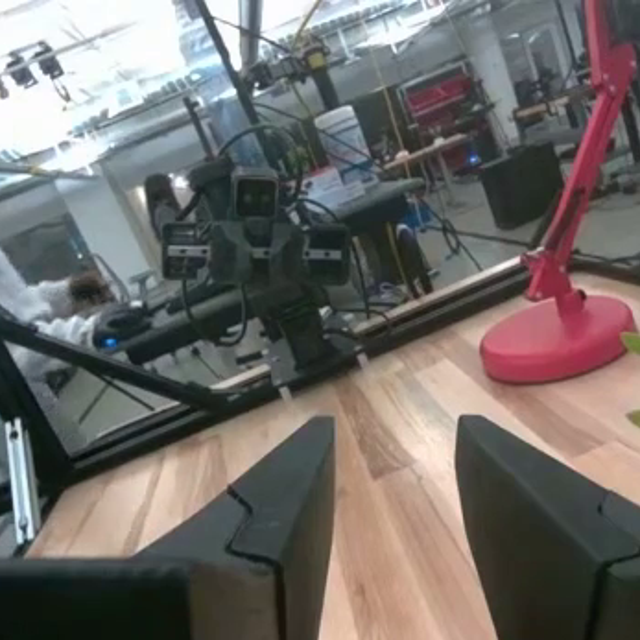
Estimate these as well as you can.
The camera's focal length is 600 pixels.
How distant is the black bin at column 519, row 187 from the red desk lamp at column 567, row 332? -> In the real scene, the red desk lamp at column 567, row 332 and the black bin at column 519, row 187 are separated by 449.4 cm, point to point.
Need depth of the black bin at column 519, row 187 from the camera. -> From where the picture was taken, the black bin at column 519, row 187 is about 472.7 cm away.
